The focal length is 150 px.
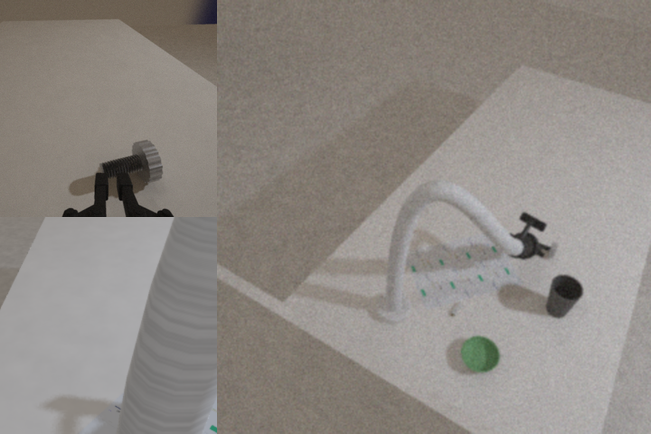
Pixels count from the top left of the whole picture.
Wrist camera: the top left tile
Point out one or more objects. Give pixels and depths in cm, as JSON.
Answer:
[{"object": "bolt", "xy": [137, 162], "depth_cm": 17.6}]

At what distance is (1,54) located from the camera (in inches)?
20.93

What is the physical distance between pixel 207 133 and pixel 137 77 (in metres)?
0.216

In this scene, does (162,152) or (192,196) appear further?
(162,152)

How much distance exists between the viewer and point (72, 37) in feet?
2.356

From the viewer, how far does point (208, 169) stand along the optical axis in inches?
8.06

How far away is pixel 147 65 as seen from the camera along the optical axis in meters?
0.478

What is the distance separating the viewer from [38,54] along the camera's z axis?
538 millimetres

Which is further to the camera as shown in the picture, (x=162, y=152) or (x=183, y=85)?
(x=183, y=85)

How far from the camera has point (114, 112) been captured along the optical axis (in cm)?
29.2

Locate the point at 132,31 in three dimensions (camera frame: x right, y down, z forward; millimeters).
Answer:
(133, -425, 841)

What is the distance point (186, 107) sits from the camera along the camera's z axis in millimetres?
311

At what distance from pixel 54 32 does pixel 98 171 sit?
0.818 meters

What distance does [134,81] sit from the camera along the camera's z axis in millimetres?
391

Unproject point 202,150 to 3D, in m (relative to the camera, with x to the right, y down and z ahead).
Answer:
(0.141, 0.062, 0.230)

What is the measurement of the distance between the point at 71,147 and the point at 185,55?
8.572 feet

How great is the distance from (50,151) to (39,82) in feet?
0.719

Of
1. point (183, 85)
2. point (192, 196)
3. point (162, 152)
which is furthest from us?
point (183, 85)
